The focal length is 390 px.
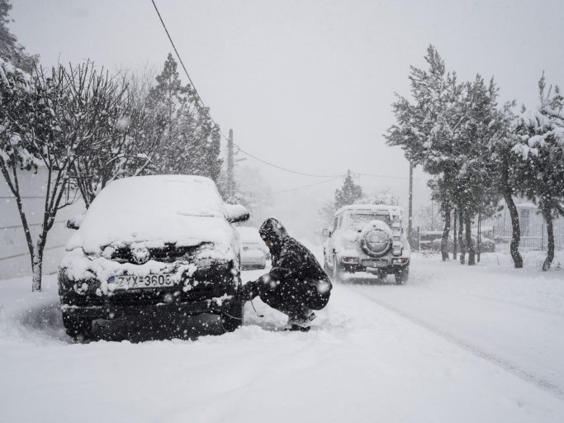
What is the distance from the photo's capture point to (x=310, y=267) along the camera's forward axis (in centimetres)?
429

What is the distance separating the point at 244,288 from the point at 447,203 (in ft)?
45.2

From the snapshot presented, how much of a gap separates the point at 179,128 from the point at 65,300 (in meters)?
12.9

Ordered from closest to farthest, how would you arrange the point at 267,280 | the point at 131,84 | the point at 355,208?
the point at 267,280
the point at 355,208
the point at 131,84

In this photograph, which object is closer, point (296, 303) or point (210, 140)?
point (296, 303)

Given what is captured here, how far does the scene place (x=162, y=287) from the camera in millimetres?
3421

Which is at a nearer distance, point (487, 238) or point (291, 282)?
point (291, 282)

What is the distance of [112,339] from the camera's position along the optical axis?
3.90 metres

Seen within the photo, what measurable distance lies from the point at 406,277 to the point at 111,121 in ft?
25.8

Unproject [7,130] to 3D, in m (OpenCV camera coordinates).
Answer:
(-4.41, -1.31, 6.11)

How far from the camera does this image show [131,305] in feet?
11.2

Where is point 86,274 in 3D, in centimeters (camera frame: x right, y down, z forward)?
(-174, 56, 339)

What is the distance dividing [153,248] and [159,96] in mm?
18563

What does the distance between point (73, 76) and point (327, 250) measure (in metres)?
8.54

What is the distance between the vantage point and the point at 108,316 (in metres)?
3.38

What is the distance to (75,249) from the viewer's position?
143 inches

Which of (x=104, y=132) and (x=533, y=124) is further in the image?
(x=533, y=124)

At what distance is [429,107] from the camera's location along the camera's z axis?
14.5m

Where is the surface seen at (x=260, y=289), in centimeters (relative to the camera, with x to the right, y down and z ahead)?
(-23, 83, 413)

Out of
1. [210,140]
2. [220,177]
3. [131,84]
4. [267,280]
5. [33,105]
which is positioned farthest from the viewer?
[220,177]

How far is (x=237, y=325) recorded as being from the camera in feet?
12.9

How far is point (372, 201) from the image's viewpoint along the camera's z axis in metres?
40.1

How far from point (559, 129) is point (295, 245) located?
33.8 feet
